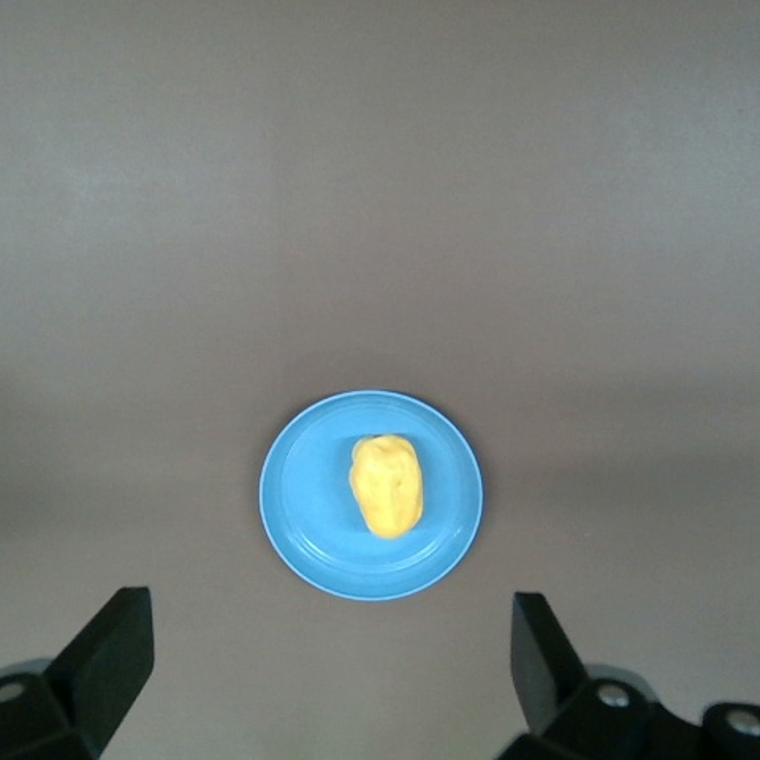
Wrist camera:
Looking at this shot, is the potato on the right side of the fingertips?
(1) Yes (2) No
1
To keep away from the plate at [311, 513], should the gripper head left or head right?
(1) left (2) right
2
